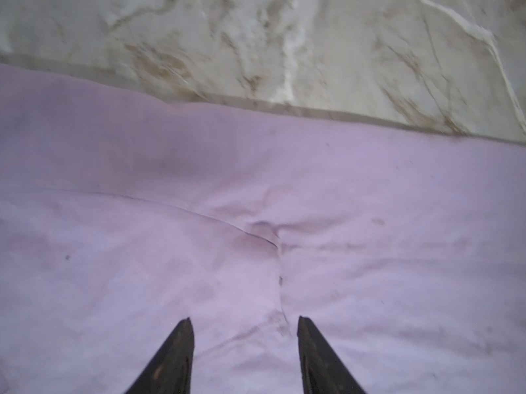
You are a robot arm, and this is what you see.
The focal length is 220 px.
The end effector points straight at the lilac cloth at <127, 212> after shifting 88mm left and 9mm up.
The approach-axis offset between the TCP and the lilac cloth at <127, 212> is 86mm.
